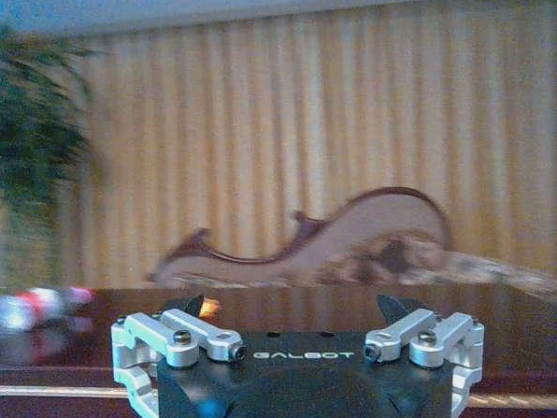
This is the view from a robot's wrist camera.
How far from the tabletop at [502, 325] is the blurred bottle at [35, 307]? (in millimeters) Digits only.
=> 783
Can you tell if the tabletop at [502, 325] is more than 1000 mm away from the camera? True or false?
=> False.
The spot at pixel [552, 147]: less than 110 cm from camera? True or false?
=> False.
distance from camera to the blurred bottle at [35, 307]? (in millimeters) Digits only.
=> 639
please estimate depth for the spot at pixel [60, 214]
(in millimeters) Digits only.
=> 2765
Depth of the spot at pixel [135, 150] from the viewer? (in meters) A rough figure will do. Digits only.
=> 2.73
